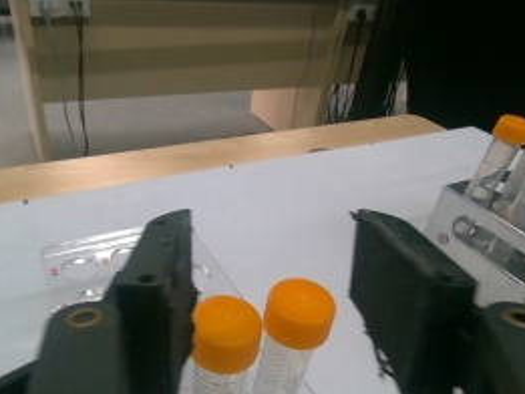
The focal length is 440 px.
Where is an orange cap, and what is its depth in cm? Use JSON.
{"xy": [302, 304], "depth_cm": 13.0}
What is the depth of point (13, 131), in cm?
198.8
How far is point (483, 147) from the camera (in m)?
0.563
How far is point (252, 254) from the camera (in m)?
0.342
